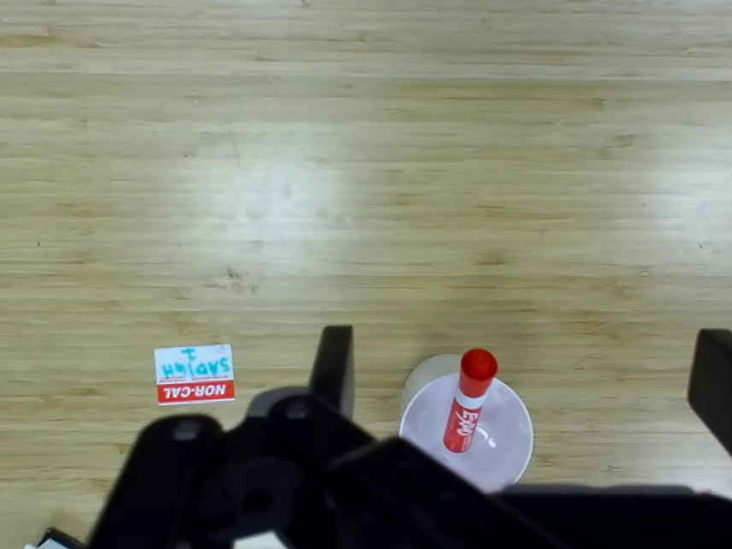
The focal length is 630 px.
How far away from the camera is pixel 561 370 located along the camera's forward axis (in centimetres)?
42.3

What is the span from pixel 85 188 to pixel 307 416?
1.191 feet

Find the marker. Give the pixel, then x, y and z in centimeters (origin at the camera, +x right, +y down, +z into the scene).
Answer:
(471,395), at (5.3, 6.1, 31.1)

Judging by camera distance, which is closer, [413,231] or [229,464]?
[229,464]

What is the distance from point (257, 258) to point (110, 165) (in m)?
0.11

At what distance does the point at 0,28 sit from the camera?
41.7 centimetres

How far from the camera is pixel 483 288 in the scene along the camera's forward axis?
42.1 cm

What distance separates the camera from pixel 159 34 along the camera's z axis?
1.357 feet

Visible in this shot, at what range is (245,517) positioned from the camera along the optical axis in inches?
4.55

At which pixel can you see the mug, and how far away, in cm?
[500, 444], 34.7 cm

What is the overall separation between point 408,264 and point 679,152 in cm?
19.8

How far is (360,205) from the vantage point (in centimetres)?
41.9

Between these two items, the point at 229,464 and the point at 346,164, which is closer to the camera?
the point at 229,464

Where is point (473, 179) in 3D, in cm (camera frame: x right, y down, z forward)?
(7.2, -6.4, 41.6)

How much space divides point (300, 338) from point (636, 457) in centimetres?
24.8

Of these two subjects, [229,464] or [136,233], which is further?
[136,233]

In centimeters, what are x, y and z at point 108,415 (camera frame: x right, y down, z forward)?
(-17.1, 9.4, 43.1)

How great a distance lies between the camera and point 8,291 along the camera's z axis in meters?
0.43

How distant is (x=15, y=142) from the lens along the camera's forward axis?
0.42 m
